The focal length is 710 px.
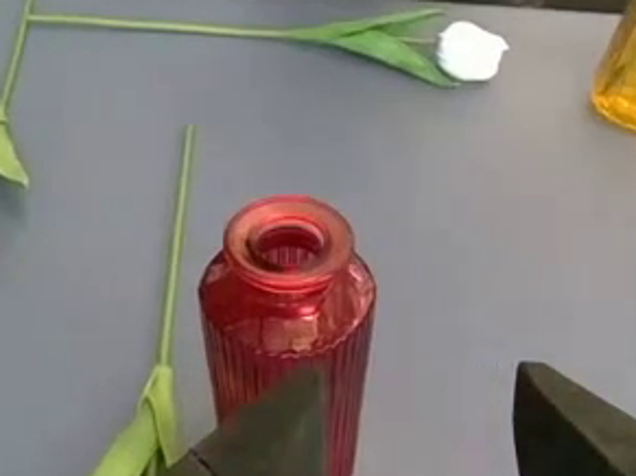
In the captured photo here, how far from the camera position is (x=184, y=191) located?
0.399 m

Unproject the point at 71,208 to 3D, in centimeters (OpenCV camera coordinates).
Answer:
(-13.2, -1.5, 38.7)

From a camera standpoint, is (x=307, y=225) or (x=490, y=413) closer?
(x=307, y=225)

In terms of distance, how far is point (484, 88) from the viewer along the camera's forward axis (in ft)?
1.605

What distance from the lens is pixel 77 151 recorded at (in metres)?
0.422

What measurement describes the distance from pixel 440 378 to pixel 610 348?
8.8 cm

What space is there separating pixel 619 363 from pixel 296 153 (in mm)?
217

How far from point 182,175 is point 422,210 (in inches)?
5.41

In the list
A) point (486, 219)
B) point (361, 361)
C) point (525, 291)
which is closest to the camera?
point (361, 361)

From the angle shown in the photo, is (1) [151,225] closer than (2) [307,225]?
No

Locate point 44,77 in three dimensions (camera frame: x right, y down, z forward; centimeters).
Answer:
(-17.8, -10.4, 47.6)

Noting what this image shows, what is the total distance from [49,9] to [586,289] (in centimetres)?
42.9

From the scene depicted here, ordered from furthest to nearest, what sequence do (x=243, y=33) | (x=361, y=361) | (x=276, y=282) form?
(x=243, y=33) → (x=361, y=361) → (x=276, y=282)

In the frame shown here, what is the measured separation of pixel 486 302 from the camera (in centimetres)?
34.9

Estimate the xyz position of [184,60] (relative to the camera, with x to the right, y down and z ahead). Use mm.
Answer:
(-91, -122, 499)

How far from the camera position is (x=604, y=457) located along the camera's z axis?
2.82 inches

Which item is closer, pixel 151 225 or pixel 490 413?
pixel 490 413

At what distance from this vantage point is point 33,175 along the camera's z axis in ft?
1.328

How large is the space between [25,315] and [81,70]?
0.685 feet

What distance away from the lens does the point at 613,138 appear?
1.486 ft

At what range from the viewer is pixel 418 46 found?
516 mm

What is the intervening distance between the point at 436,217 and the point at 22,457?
23.7 centimetres

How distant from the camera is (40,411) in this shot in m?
0.298
